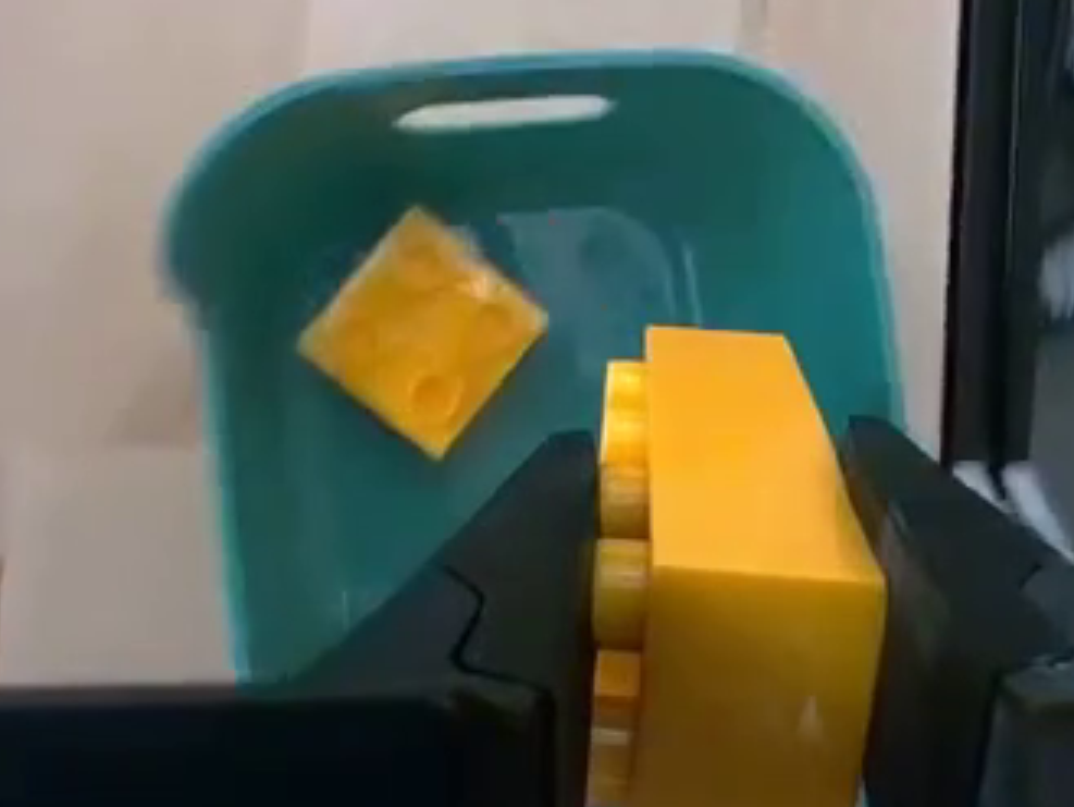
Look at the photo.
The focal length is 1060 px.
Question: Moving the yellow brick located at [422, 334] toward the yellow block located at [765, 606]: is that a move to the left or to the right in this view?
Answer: Right.

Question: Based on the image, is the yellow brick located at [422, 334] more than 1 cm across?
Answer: Yes.

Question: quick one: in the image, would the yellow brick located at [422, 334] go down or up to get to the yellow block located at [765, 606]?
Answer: Down.

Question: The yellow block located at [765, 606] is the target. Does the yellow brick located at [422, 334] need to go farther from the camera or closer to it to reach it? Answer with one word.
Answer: Closer.

